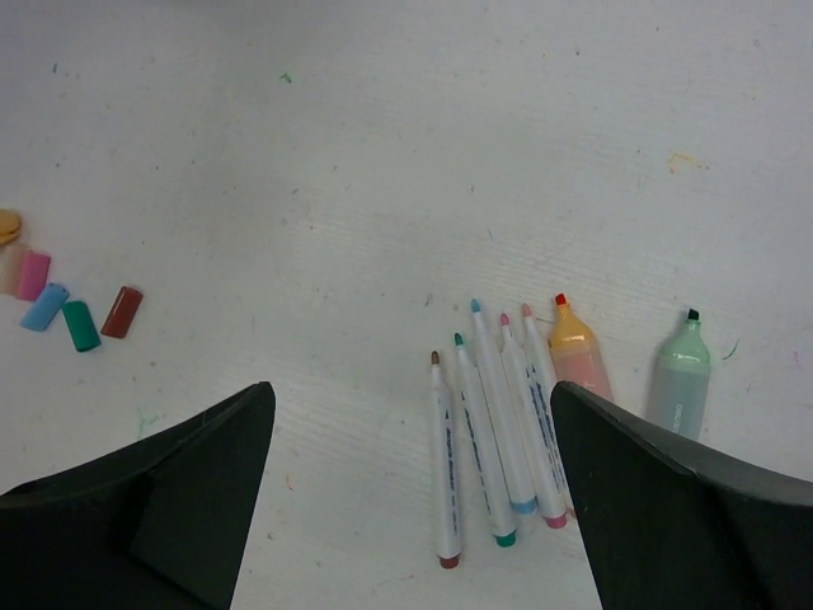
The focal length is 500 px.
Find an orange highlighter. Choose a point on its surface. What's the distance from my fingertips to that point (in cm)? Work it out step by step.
Where the fingertips would meet: pixel (411, 373), depth ≈ 14.9 cm
Orange highlighter: pixel (578, 357), depth ≈ 25.0 cm
Forward = object depth - fingertip depth = 25.0 - 14.9 = 10.1 cm
Right of the fingertips ≈ 8.2 cm
Down from the fingertips ≈ 0.5 cm
Straight-line distance = √(forward² + right² + down²) = √(10.1² + 8.2² + 0.5²) = 13.0 cm
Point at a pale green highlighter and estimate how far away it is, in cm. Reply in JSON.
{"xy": [682, 374], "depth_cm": 24.2}
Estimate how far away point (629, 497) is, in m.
0.095
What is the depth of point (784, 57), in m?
0.254
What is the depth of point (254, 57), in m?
0.299
